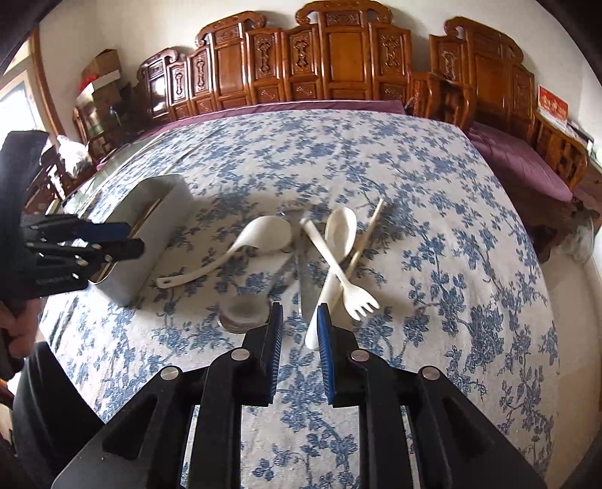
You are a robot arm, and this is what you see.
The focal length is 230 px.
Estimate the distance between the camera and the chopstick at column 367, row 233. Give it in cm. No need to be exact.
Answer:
About 25 cm from the camera.
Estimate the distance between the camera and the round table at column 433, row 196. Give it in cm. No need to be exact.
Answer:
About 29 cm from the camera.
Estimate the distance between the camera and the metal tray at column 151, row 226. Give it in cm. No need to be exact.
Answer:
About 25 cm from the camera.
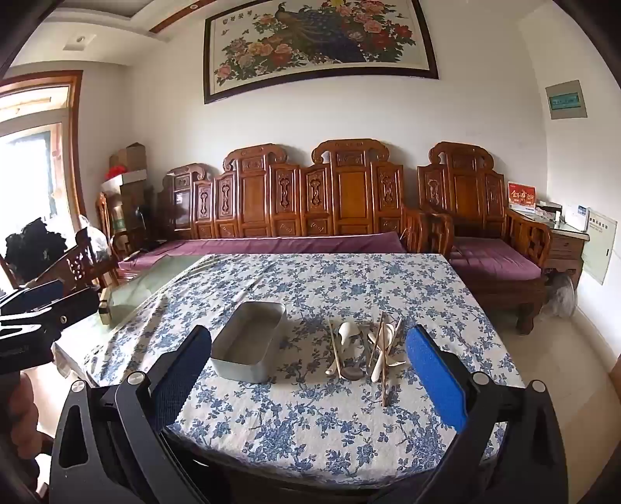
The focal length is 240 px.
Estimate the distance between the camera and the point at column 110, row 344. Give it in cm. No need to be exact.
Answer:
About 48 cm from the camera.
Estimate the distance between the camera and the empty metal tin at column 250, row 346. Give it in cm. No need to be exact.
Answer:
About 50 cm from the camera.
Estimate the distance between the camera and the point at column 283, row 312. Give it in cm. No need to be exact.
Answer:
About 56 cm from the camera.
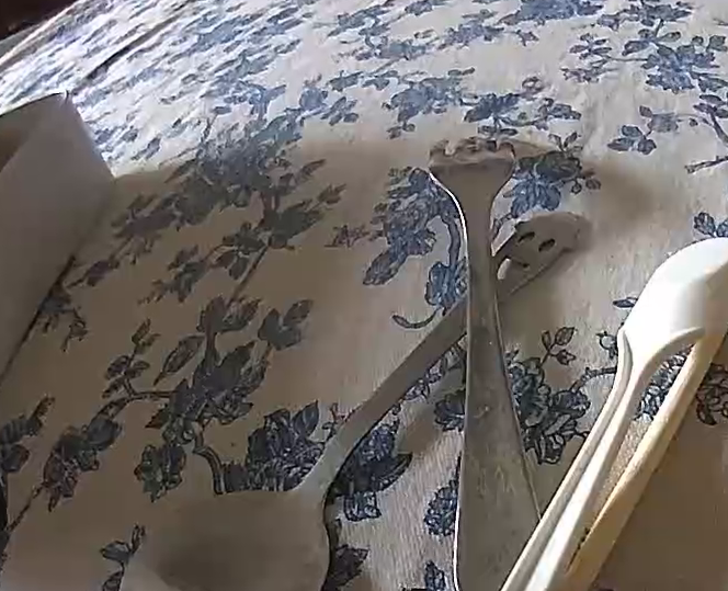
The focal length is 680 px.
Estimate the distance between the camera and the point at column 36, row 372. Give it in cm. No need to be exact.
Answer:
About 23 cm from the camera.
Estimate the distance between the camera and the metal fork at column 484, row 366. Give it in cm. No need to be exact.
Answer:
About 17 cm from the camera.
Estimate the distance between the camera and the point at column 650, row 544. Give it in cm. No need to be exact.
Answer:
About 12 cm from the camera.
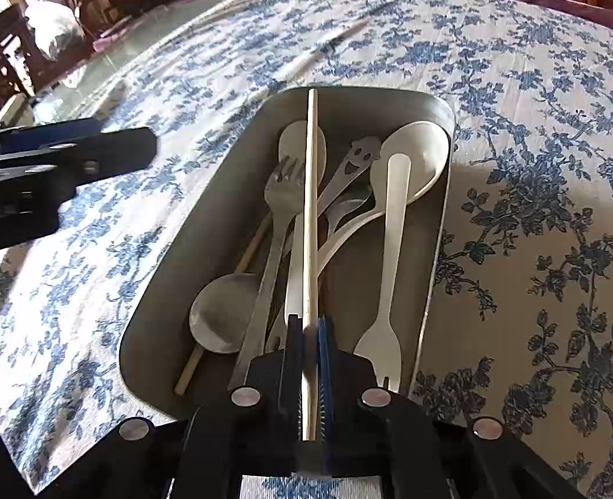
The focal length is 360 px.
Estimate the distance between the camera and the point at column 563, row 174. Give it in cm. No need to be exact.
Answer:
About 21 cm from the camera.
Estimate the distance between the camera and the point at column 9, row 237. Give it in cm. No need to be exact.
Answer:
About 8 cm from the camera.
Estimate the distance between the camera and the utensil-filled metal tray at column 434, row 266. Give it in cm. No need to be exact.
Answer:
About 18 cm from the camera.
